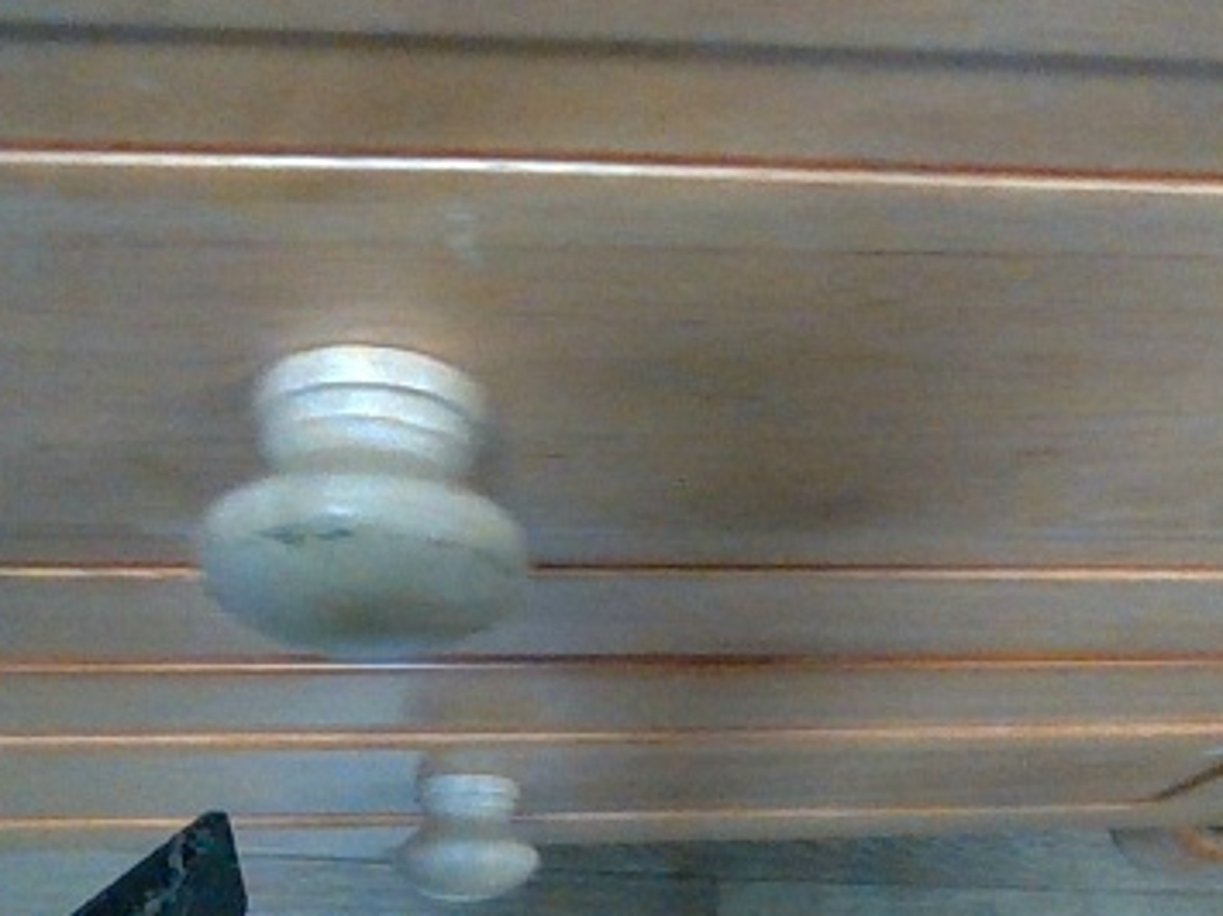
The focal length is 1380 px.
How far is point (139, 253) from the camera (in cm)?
8.9
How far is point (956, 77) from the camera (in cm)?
7.7
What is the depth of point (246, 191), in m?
0.084
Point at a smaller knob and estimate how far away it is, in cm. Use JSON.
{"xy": [463, 855], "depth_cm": 23.6}
